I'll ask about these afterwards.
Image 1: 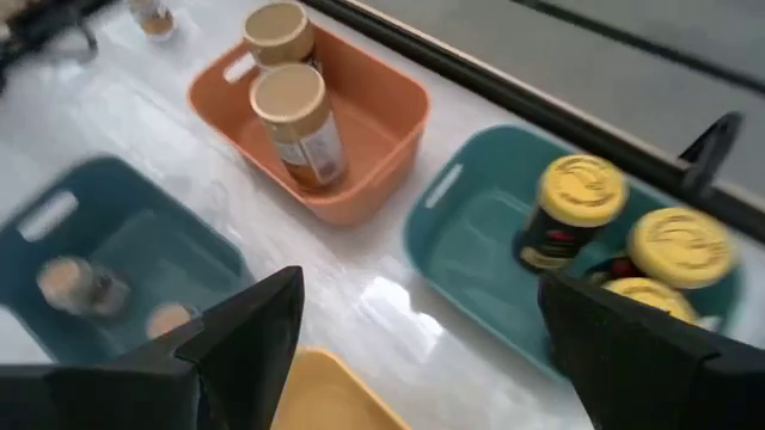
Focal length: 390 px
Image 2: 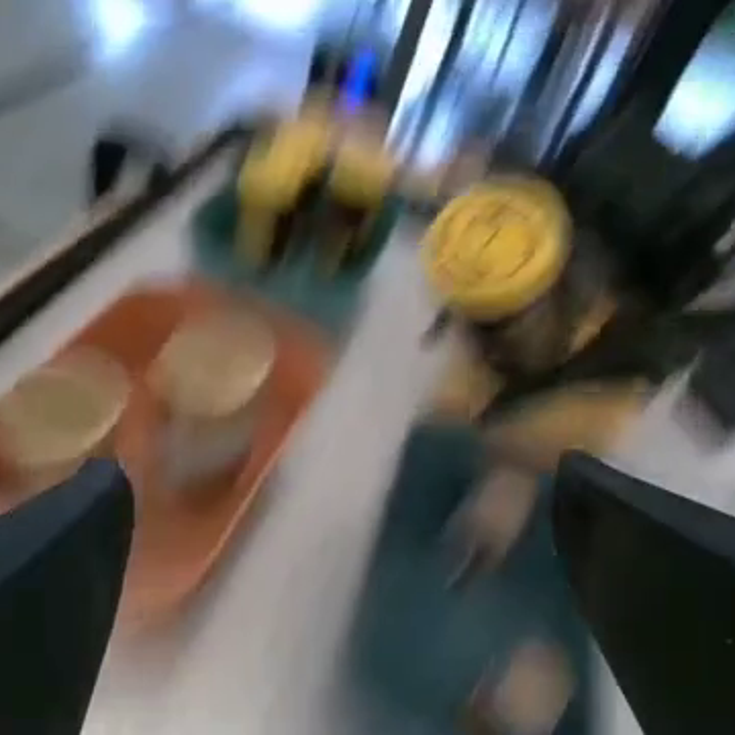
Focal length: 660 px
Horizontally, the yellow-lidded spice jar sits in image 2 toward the left.
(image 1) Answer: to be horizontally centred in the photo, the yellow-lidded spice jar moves left.
